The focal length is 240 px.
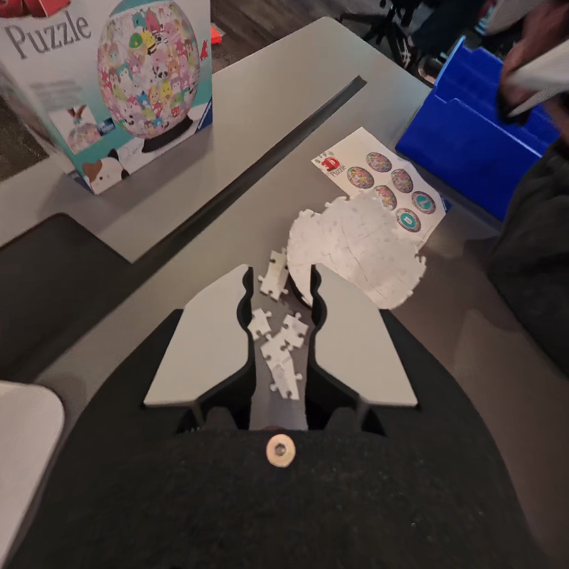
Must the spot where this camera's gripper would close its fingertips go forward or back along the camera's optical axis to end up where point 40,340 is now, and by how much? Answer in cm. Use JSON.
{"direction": "forward", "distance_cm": 6.4}

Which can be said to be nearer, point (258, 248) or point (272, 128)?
point (258, 248)

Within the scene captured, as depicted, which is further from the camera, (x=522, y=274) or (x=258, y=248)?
(x=522, y=274)

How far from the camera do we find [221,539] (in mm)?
38

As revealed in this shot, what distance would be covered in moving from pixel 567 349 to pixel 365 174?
37.5 centimetres

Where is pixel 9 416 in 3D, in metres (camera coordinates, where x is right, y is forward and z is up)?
(-0.211, 0.183, -0.101)

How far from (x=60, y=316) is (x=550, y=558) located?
0.542m

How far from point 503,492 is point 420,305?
306 millimetres

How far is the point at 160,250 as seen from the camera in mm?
261

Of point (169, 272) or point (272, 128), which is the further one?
point (272, 128)

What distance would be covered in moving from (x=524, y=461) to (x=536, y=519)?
52 millimetres

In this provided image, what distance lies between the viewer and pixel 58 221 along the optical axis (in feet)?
0.806

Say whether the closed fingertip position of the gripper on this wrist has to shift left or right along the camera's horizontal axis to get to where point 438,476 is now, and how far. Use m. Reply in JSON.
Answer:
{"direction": "right", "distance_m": 0.031}

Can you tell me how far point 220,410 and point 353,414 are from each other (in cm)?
3.3

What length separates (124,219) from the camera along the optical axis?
0.863ft

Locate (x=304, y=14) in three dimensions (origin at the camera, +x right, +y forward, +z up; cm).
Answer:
(15.1, 183.4, 207.5)

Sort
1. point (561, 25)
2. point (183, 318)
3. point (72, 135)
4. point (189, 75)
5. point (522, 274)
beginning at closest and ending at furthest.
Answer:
point (183, 318) → point (561, 25) → point (72, 135) → point (189, 75) → point (522, 274)

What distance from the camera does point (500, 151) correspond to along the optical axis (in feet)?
1.135

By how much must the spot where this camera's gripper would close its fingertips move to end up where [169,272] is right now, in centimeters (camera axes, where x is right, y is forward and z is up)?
(-12.1, 11.2, 0.3)

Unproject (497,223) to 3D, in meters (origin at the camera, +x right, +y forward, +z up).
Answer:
(0.376, 0.423, 0.109)

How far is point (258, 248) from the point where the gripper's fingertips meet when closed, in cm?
15.5

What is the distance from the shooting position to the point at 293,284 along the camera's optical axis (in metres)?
0.282

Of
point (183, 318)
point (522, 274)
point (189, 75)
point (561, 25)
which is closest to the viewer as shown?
point (183, 318)

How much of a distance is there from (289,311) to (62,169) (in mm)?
290

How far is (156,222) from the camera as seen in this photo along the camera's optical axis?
27.1 centimetres

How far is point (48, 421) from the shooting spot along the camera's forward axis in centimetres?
18.7

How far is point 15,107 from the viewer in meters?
0.193
